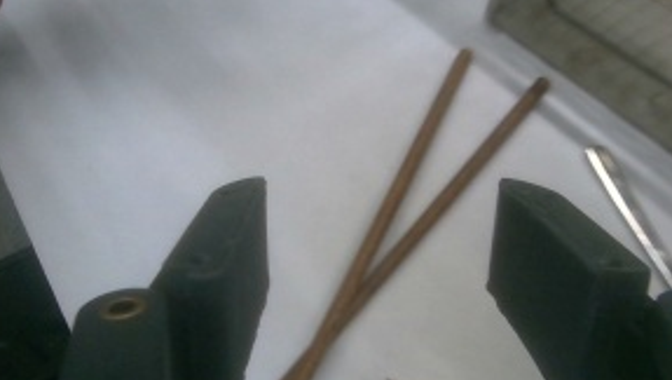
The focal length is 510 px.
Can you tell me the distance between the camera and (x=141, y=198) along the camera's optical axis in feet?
0.739

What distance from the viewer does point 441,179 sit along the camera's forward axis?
8.71 inches

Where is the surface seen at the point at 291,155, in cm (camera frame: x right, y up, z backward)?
(-2.0, 1.6, -23.1)

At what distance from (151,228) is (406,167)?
0.371ft

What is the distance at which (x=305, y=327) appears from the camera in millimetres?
193

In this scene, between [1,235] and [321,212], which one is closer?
[321,212]

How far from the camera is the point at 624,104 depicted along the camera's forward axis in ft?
0.732

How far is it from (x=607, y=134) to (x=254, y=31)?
18.2cm

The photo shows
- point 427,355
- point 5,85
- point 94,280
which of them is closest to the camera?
point 427,355

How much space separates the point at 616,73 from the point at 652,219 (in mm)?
63

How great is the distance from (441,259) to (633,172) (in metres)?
0.093

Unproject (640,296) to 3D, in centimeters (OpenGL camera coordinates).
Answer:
(4.2, -1.5, -7.0)

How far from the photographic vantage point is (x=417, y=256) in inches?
8.05

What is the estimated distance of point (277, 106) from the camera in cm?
24.6

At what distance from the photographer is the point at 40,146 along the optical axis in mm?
243

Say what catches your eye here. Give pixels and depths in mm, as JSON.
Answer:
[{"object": "chopsticks", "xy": [424, 228], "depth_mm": 209}]

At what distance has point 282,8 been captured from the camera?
0.280 m

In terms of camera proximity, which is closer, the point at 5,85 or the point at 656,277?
the point at 656,277
